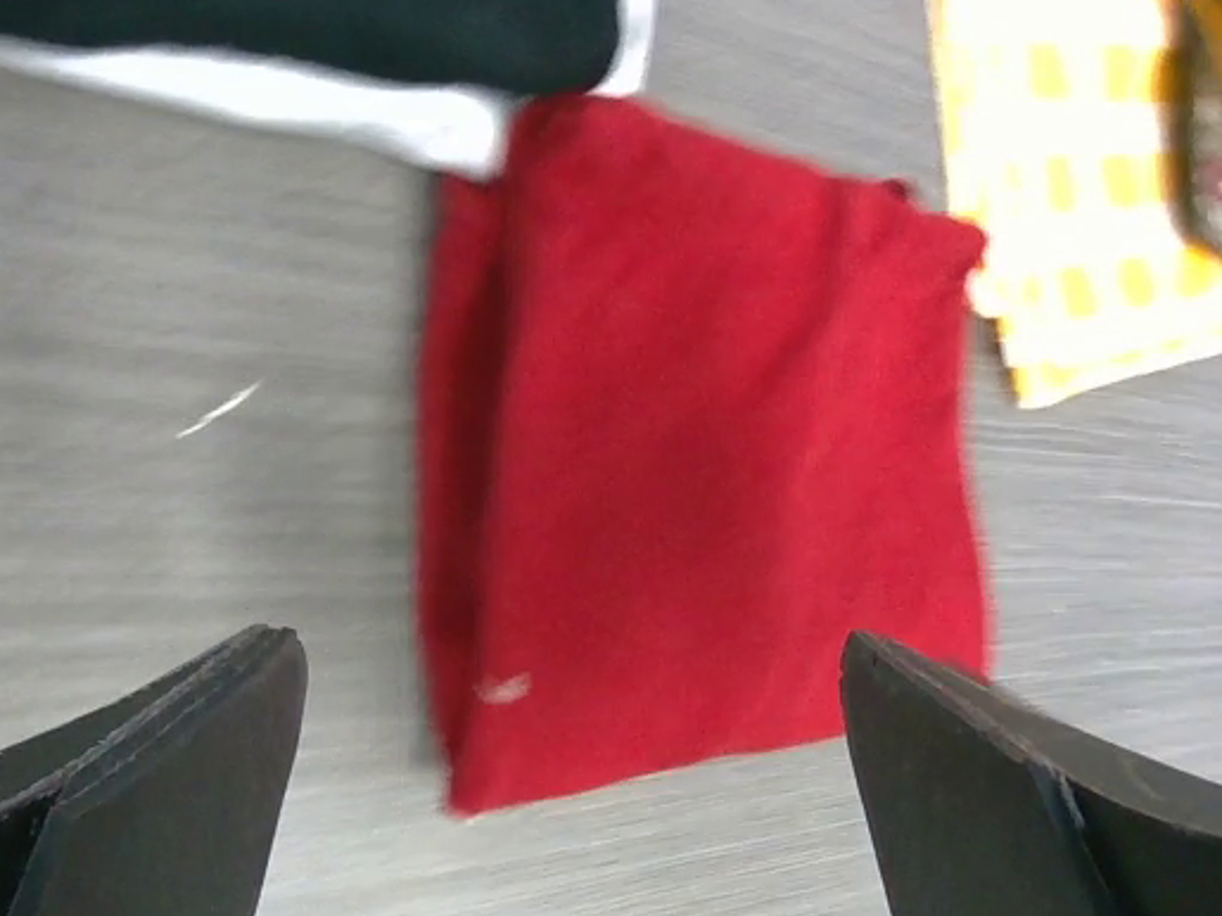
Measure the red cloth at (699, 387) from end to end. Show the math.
Actual size ≈ 19.3 cm
Opposite edges: (697, 130), (704, 758)
Size in pixels = √((704 - 697)² + (758 - 130)²) = 628 px
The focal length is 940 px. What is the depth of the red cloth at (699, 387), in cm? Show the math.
Depth = focal length · actual size / size in pixels = 940 · 19.3 / 628 = 28.9 cm
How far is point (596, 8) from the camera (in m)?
0.231
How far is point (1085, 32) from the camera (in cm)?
43.1
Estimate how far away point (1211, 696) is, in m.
0.529
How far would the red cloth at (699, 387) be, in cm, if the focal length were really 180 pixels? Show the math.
Depth = focal length · actual size / size in pixels = 180 · 19.3 / 628 = 5.5 cm
